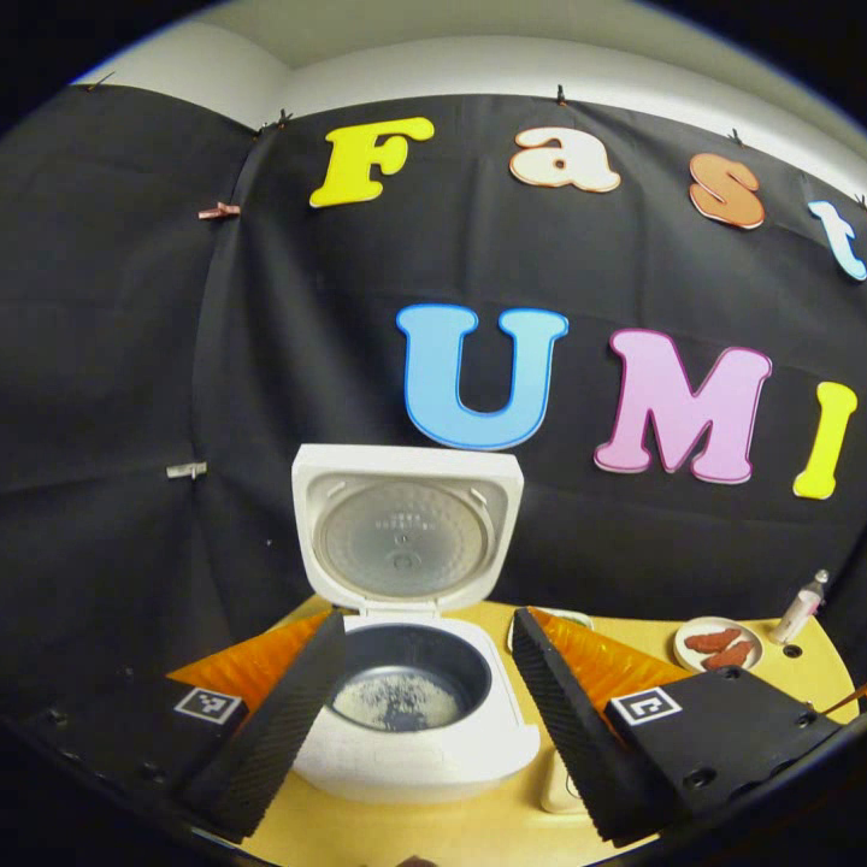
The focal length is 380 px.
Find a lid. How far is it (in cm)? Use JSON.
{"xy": [403, 509], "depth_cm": 40.7}
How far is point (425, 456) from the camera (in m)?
0.38
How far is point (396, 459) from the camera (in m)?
0.37
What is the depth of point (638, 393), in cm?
63.3
